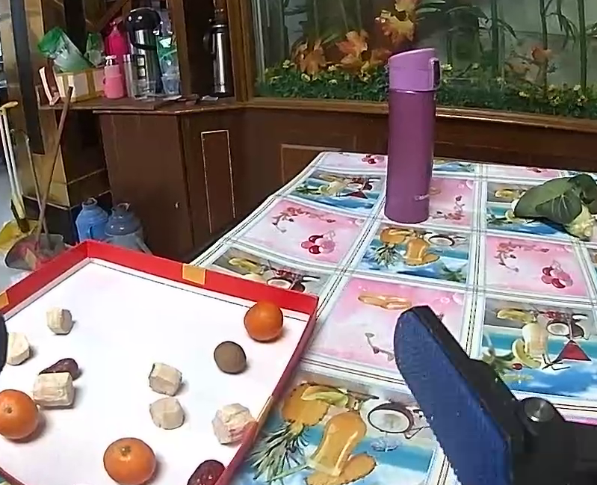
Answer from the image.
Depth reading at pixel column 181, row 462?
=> About 0.27 m from the camera.
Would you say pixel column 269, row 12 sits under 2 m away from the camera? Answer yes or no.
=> yes
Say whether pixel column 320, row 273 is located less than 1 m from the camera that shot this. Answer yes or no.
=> yes
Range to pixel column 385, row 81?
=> 1.47 m.
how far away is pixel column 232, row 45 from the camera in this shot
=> Maybe 1.56 m.
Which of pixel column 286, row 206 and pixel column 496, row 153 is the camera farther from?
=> The more distant is pixel column 496, row 153.
